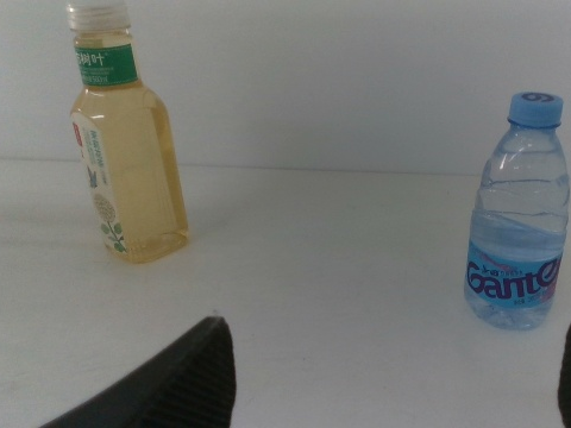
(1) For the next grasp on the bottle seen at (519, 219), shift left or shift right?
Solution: Right.
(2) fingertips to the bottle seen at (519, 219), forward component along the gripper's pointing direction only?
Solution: About 9.0 in.
